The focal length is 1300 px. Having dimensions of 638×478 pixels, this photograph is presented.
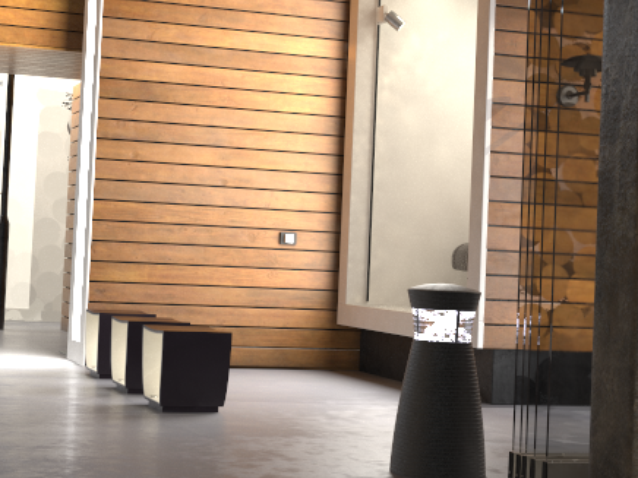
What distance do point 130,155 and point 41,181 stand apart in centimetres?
435

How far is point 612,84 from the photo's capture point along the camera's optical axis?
8.89 feet

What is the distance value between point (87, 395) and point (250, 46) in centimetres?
306

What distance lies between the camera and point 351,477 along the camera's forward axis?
4.63 m

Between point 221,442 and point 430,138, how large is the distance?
4.22 m

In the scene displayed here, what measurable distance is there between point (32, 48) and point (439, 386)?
572cm

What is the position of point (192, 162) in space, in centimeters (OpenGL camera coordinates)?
(-85, 51, -862)

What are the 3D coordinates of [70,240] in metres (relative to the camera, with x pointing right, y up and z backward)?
(-2.25, -0.01, -11.65)

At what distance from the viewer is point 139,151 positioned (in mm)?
8492

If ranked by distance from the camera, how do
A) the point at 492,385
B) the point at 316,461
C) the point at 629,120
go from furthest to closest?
the point at 492,385, the point at 316,461, the point at 629,120

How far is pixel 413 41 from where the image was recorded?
355 inches

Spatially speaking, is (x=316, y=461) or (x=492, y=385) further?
(x=492, y=385)

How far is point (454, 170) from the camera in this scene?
9127 mm

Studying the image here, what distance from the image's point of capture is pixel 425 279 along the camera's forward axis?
9.04m

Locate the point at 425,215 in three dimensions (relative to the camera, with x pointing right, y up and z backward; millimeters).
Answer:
(729, 164, -9039)

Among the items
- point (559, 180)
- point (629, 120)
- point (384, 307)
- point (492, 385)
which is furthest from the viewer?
point (384, 307)

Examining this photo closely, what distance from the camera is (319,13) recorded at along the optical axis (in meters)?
8.95

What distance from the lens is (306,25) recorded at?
29.3 feet

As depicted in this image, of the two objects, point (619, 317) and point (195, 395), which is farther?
point (195, 395)

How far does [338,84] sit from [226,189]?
1.10 meters

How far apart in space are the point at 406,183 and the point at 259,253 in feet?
3.70

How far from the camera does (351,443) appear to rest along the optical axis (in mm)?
5475

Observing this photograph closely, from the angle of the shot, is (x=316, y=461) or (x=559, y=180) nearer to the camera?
(x=559, y=180)
